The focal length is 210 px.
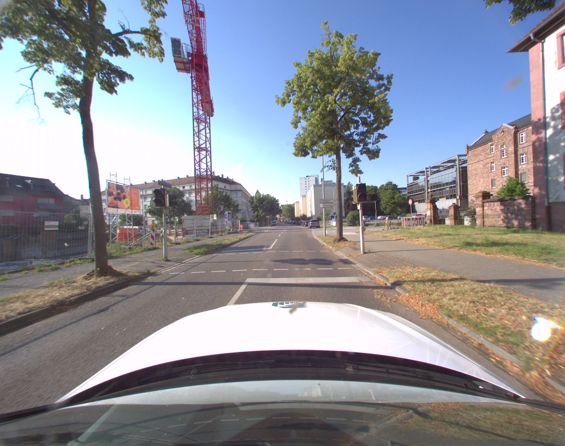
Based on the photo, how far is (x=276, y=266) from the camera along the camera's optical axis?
7243mm

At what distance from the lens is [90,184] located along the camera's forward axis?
235 inches

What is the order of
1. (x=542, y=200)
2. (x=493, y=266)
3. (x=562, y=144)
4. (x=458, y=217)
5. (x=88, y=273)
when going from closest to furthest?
(x=493, y=266) < (x=88, y=273) < (x=562, y=144) < (x=542, y=200) < (x=458, y=217)

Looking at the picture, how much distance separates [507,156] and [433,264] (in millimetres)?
58065

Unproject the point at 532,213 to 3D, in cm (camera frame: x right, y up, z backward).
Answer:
(1523, 48, -1308)

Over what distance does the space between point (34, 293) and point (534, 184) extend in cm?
2287

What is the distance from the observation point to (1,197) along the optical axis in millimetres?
40452

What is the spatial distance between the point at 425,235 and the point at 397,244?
3.60 meters

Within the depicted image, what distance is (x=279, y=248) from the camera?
12080 mm

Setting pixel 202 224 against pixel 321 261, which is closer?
pixel 321 261

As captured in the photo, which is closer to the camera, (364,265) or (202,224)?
(364,265)

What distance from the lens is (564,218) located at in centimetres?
1175

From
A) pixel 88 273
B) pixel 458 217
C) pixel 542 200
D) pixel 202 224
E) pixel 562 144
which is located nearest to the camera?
pixel 88 273

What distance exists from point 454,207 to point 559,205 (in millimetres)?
7464

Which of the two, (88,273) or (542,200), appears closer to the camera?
(88,273)

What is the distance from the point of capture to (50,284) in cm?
543

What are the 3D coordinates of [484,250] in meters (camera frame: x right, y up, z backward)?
(6.80, -0.97, -7.28)

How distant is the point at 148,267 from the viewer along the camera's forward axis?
7.34 meters

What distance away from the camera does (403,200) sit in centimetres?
7855

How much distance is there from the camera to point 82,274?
253 inches

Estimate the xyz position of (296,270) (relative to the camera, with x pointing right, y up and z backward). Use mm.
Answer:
(307, -1481, -6552)

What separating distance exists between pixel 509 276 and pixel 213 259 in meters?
9.41

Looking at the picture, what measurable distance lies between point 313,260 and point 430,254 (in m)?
4.20
